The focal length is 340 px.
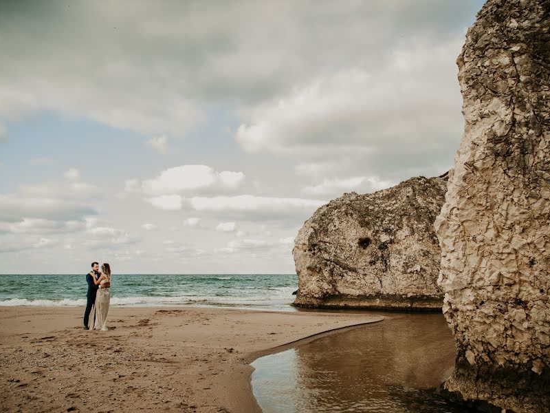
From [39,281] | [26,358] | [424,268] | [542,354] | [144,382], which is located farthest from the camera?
[39,281]

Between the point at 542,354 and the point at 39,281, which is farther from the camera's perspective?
the point at 39,281

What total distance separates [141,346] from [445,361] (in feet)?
22.9

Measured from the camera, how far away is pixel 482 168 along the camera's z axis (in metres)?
5.13

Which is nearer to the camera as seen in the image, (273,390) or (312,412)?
(312,412)

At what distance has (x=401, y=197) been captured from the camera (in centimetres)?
2029

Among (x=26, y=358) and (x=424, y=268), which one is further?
(x=424, y=268)

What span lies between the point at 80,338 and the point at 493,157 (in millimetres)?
10224

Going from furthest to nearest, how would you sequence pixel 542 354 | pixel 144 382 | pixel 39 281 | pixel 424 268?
pixel 39 281 > pixel 424 268 > pixel 144 382 > pixel 542 354

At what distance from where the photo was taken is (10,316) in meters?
13.7

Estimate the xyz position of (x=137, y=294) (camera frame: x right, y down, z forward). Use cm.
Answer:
(-1273, 817, 3162)

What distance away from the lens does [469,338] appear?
17.5 ft

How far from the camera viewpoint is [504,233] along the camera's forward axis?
4.91 m

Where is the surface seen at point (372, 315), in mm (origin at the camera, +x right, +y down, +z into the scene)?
(4563, 5112, 16054)

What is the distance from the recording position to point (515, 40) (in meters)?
5.15

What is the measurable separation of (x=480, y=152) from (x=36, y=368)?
8173 millimetres

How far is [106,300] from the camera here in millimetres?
10670

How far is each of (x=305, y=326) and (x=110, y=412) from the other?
8.72m

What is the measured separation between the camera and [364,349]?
8878 mm

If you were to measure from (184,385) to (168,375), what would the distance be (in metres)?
0.59

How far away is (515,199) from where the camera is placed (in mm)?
4799

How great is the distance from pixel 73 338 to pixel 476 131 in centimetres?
1038

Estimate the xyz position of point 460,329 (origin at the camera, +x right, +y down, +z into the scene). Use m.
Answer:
(2.97, 1.96, 5.47)
